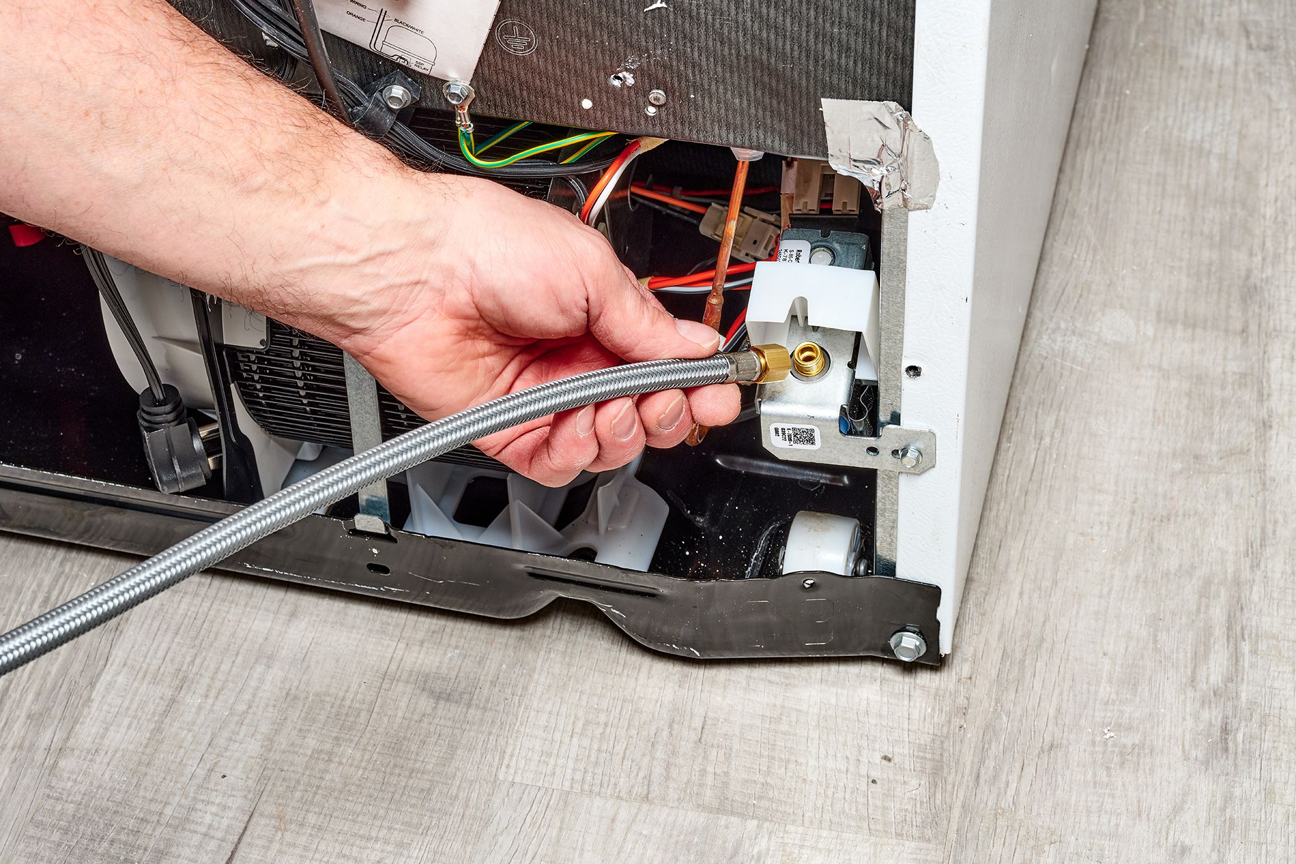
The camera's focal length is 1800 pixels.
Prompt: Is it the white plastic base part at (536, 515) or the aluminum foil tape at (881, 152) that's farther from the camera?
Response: The white plastic base part.

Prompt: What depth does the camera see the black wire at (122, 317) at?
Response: 29.2 inches.

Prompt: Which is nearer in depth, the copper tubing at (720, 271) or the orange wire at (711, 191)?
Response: The copper tubing.

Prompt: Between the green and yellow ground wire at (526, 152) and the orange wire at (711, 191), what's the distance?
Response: 5.6 inches.

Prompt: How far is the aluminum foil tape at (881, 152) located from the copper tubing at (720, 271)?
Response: 4.4 inches.

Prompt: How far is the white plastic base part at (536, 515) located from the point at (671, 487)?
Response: 2.5 inches.

